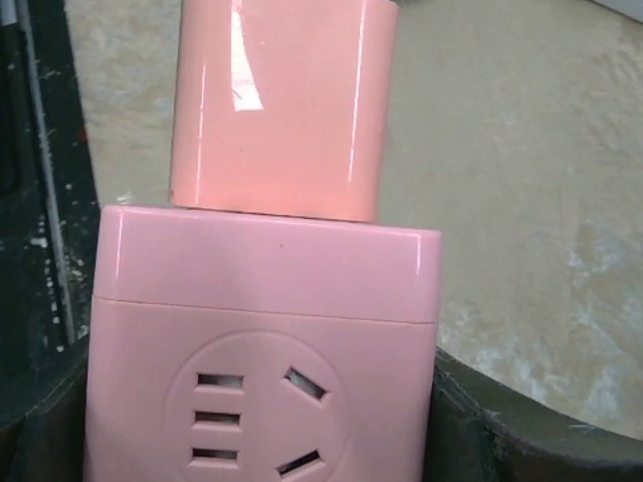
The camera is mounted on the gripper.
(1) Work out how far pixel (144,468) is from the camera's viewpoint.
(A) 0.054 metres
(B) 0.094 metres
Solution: (B) 0.094 metres
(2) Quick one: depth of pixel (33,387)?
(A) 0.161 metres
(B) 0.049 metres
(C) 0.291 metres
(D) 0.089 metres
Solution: (D) 0.089 metres
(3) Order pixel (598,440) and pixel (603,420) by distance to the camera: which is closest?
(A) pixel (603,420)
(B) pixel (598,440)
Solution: (B) pixel (598,440)
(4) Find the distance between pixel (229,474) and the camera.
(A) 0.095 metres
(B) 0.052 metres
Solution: (A) 0.095 metres
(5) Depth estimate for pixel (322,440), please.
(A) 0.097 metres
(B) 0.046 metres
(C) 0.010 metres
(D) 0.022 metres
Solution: (A) 0.097 metres
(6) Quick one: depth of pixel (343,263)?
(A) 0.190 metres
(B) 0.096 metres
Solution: (B) 0.096 metres
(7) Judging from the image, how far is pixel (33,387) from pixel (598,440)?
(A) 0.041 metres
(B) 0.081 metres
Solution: (B) 0.081 metres
